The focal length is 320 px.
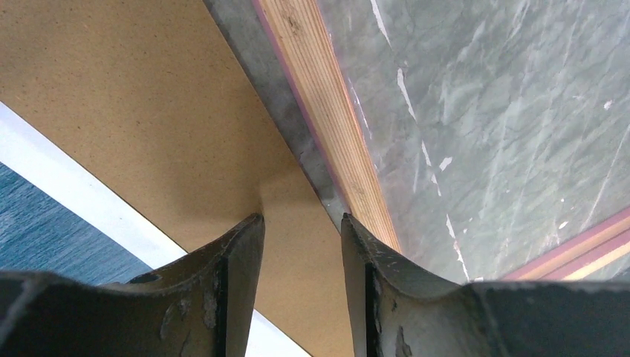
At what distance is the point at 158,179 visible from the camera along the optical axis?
0.128 metres

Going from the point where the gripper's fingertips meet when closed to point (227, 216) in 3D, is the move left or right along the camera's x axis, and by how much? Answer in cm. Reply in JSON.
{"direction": "left", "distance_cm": 3.3}

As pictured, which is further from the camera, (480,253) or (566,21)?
(480,253)

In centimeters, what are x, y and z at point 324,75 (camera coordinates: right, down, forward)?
(0.4, -4.1, 12.4)

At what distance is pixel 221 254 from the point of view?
0.092 m

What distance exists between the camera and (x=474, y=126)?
167 mm

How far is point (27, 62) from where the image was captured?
9.8 cm

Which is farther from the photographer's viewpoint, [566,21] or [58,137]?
[566,21]

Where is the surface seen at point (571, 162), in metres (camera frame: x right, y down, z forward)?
(0.168, -0.012, 0.207)

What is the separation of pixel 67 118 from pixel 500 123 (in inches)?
7.69

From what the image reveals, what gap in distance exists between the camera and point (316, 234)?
168 millimetres

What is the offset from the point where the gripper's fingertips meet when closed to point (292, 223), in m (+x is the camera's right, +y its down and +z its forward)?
(-0.005, 0.004, 0.010)

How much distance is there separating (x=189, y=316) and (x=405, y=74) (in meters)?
0.126

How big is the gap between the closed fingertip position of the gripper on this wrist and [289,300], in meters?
0.064

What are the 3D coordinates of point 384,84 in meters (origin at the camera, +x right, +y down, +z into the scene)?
(0.031, -0.042, 0.140)

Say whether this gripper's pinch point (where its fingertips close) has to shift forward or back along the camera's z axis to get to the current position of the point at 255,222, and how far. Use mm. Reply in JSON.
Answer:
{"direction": "back", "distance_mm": 23}

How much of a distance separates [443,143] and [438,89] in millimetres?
30

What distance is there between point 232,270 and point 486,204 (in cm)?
17.4

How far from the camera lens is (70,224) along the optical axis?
125mm

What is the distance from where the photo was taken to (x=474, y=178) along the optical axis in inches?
7.33

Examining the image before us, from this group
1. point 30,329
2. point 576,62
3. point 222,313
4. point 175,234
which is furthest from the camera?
point 576,62

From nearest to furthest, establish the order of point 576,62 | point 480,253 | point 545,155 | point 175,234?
point 175,234 < point 576,62 < point 545,155 < point 480,253

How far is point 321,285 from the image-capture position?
0.188 m

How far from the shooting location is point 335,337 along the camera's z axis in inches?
8.51

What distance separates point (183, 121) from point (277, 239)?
73mm

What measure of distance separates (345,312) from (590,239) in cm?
21.1

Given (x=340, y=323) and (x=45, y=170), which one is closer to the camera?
(x=45, y=170)
